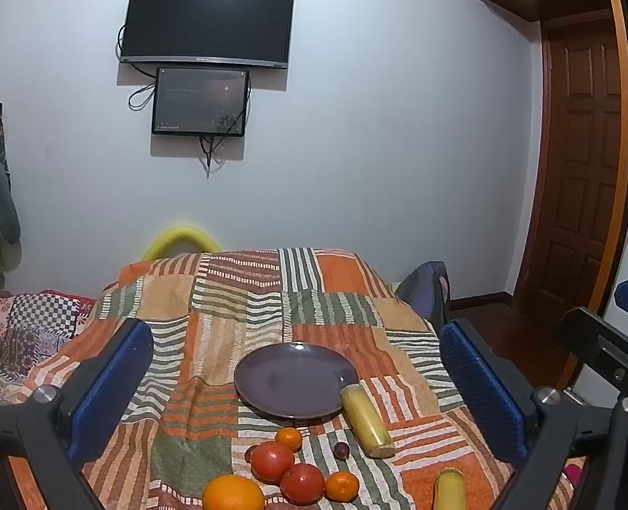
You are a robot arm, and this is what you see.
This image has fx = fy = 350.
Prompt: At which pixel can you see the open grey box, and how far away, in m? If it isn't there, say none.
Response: none

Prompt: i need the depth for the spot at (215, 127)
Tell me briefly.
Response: The estimated depth of the spot at (215, 127) from the camera is 1.29 m.

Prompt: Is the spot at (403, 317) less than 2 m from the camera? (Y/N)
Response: Y

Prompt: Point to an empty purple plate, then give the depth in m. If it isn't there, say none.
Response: (296, 379), 0.53 m

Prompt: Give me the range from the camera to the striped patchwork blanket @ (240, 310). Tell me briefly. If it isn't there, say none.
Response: The striped patchwork blanket @ (240, 310) appears at a camera distance of 0.71 m.

